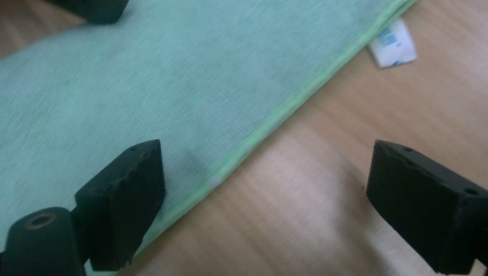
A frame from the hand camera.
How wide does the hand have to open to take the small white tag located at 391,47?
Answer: It's about 0.021 m across.
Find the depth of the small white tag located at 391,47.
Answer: The small white tag located at 391,47 sits about 0.130 m away.
